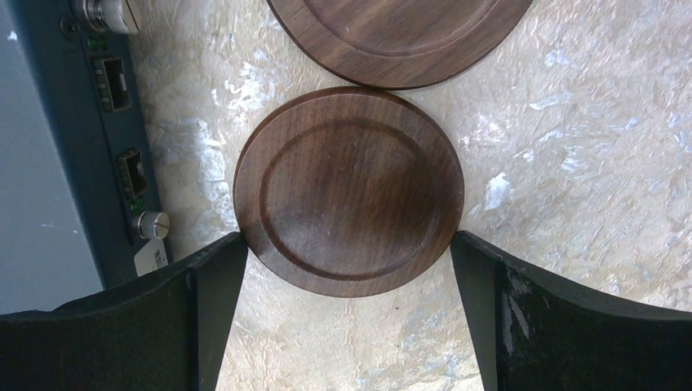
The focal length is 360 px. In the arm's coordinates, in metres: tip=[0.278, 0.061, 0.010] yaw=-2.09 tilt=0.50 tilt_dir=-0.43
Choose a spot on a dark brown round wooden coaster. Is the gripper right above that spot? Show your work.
Dark brown round wooden coaster: pixel (349, 183)
Going straight down, the gripper lands at: (348, 237)
Offset right in the image ≈ 0.002 m
Offset up in the image ≈ 0.027 m
Image right, in the arm's axes = (cos(yaw), sin(yaw)) = (cos(-2.09), sin(-2.09)) = (-0.496, -0.868)
Image up, in the arm's axes = (-sin(yaw), cos(yaw)) = (0.868, -0.496)
Move = offset right × image right + offset up × image up = 0.002 × (-0.496, -0.868) + 0.027 × (0.868, -0.496) = (0.022, -0.015) m
Target = tip + move = (0.278, 0.061) + (0.022, -0.015) = (0.300, 0.046) m
Distance to move = √(0.022² + (-0.015)²) = 0.027 m
Lined up (within 0.02 m)? 0.027 ≥ 0.02, so no
